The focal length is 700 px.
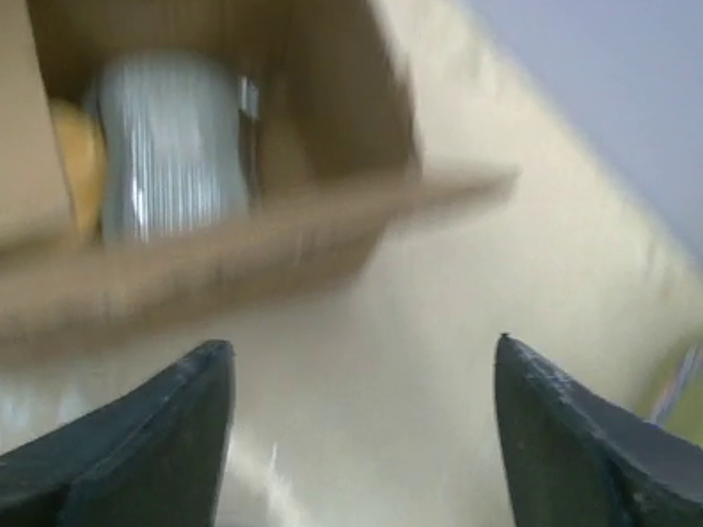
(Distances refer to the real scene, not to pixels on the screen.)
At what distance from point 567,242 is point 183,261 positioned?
39.3 centimetres

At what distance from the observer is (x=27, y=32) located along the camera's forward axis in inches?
13.95

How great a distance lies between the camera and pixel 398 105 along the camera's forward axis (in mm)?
369

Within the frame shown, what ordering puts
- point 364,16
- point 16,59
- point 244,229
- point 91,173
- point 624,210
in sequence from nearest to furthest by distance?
point 244,229, point 16,59, point 364,16, point 91,173, point 624,210

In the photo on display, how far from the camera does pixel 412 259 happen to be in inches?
22.13

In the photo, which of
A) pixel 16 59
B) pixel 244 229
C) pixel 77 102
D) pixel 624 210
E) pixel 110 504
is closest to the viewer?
pixel 110 504

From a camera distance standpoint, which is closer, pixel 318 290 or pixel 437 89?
pixel 318 290

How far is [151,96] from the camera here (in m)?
0.458

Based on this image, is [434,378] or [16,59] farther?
[434,378]

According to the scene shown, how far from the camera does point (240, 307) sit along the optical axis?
0.505 meters

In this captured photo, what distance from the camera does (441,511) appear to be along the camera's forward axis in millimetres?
493

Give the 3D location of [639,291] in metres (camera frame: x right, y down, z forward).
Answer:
(0.248, 0.024, 0.594)

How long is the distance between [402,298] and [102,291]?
0.288 metres

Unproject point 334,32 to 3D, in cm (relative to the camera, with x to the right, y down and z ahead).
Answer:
(-1.0, -14.0, 42.4)

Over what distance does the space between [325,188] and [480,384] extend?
0.622 ft

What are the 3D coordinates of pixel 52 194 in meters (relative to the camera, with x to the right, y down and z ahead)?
(-0.139, -0.032, 0.326)

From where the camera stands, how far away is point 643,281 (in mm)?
599

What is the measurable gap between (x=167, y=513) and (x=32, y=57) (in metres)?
0.318

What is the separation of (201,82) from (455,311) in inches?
10.08

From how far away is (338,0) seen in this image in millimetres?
408

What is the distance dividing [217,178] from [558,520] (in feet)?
1.275

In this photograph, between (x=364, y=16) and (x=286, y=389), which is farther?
(x=286, y=389)

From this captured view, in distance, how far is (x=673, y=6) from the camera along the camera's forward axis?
0.477 m
